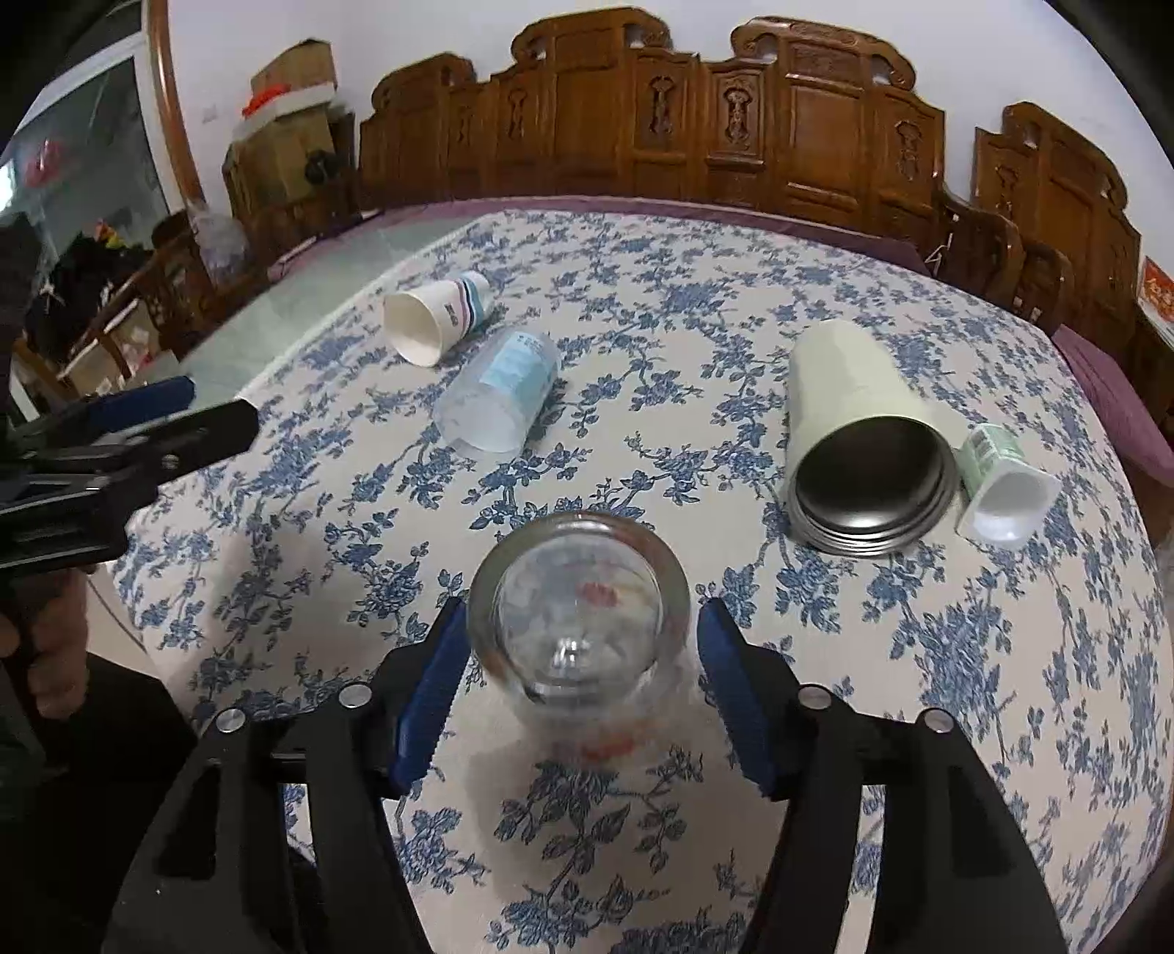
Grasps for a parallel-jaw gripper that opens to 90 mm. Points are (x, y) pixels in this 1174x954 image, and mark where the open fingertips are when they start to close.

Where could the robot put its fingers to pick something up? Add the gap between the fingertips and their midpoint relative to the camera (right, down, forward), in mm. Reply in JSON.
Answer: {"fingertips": [[432, 407], [539, 437]], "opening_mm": 84, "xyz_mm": [-63, -45, 267]}

